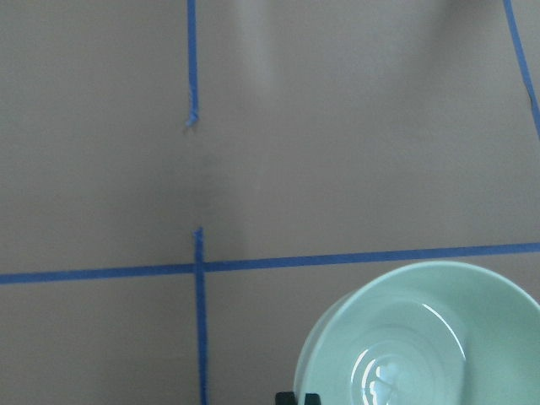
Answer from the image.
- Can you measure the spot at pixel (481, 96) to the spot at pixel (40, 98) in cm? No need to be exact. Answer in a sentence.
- They're about 50 cm apart.
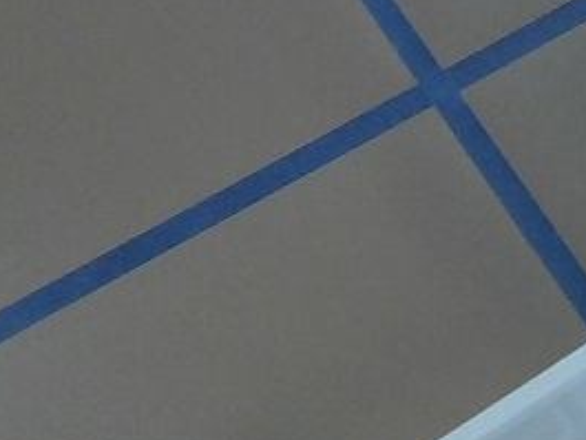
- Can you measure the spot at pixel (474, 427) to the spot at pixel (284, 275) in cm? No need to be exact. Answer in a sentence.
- They're about 14 cm apart.
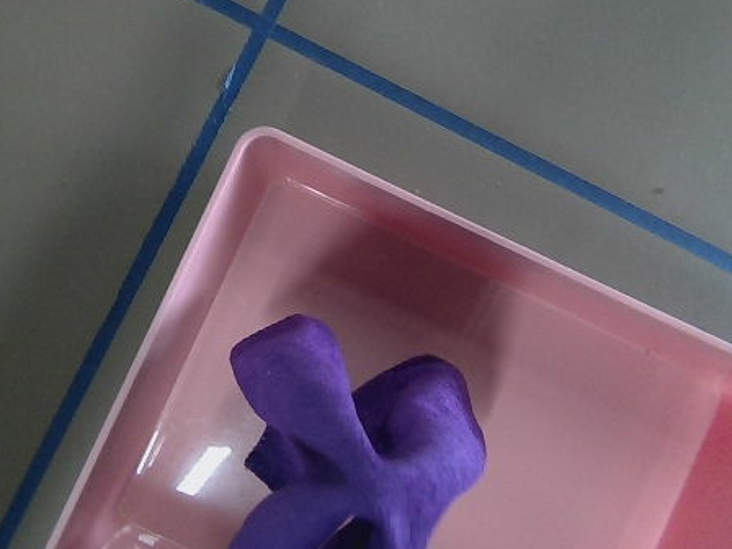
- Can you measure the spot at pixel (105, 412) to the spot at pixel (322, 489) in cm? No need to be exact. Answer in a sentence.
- They're about 20 cm apart.
